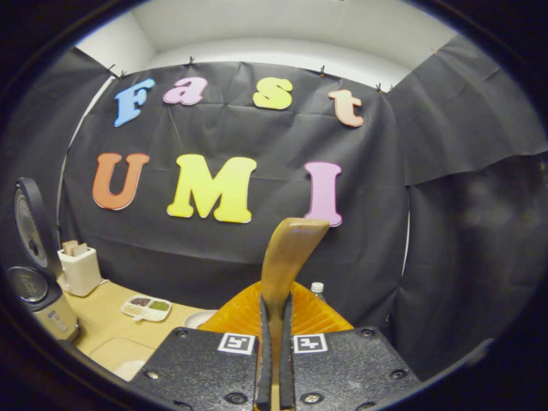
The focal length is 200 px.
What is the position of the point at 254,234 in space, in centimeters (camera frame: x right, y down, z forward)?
(-7.5, 12.9, 72.0)

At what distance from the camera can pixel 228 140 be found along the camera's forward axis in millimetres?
785

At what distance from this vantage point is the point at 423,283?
1.867ft

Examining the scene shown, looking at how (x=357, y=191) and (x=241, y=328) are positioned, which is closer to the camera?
(x=241, y=328)

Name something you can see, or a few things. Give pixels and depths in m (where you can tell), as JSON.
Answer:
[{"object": "cooker", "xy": [38, 292]}, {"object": "wooden spoon", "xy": [287, 256], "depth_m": 0.100}, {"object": "white box", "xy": [80, 269]}]

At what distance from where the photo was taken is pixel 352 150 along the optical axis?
2.641 feet

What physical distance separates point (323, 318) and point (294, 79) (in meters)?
1.21

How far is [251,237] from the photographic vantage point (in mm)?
717

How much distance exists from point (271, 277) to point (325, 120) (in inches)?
36.93

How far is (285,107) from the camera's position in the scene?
83.9 centimetres

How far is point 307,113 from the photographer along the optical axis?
33.41 inches

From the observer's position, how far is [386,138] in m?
0.84

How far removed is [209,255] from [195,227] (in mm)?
138

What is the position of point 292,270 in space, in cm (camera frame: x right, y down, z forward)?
(1.1, 4.2, 10.1)

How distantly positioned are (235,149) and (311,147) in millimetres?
339

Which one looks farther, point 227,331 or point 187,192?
point 187,192

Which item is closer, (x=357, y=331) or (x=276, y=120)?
(x=357, y=331)

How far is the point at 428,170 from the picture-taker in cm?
63.7
